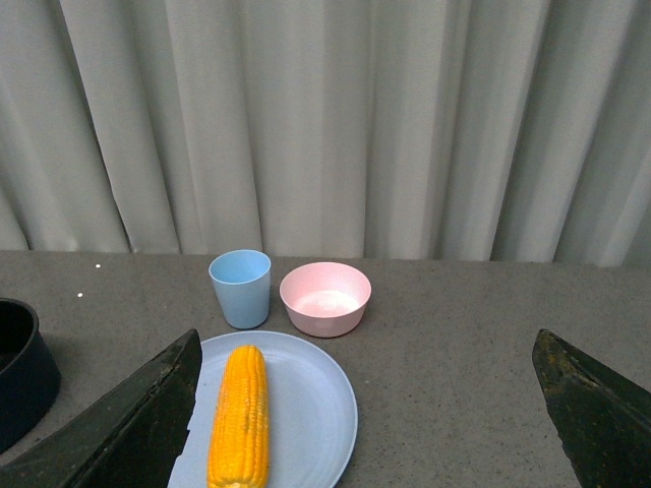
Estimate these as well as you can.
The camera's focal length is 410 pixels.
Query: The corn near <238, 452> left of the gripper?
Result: Yes.
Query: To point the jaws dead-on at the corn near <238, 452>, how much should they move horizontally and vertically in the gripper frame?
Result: Left by 79mm, down by 234mm.
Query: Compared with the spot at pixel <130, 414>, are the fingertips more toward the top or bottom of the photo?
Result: Top.
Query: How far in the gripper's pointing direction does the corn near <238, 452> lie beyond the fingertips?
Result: 122mm.
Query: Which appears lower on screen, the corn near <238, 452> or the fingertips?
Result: The corn near <238, 452>.
